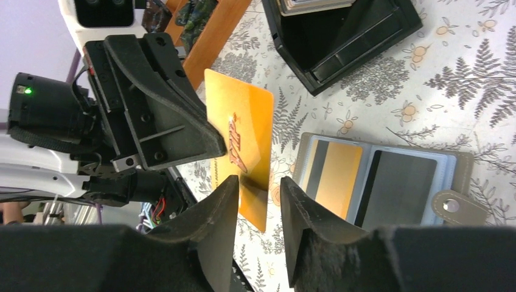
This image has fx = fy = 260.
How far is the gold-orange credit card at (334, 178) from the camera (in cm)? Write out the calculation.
True size: about 5.3 cm
Endpoints: (306, 171), (354, 183)
Apparent size = sqrt((354 - 306)^2 + (183 - 171)^2) = 49 px
Distance = focal length * true size / apparent size = 260 * 5.3 / 49 = 28.1 cm
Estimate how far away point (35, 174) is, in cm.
35.5
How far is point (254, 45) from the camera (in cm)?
43.3
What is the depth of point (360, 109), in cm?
28.2
